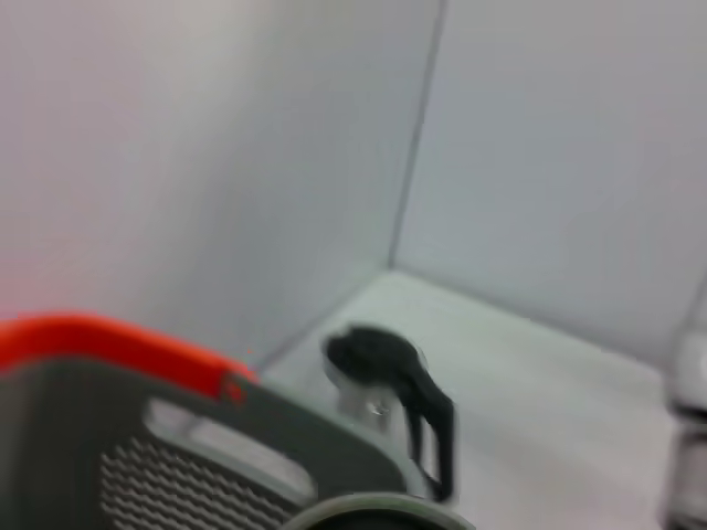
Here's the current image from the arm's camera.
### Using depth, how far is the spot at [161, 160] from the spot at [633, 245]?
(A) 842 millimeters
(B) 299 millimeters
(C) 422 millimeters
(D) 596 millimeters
(D) 596 millimeters

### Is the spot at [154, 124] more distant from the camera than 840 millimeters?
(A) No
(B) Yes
(A) No

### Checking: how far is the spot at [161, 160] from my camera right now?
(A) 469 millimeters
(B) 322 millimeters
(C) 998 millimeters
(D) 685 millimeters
(A) 469 millimeters

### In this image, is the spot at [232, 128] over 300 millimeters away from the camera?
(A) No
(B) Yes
(B) Yes

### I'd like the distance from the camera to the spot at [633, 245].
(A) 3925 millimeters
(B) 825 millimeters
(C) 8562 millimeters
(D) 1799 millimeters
(B) 825 millimeters

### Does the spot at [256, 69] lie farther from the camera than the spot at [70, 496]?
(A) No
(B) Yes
(B) Yes

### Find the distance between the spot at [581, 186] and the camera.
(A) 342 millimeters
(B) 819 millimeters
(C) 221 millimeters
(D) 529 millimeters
(B) 819 millimeters

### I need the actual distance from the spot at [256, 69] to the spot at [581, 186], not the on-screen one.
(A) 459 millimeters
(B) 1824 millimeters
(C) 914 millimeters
(A) 459 millimeters

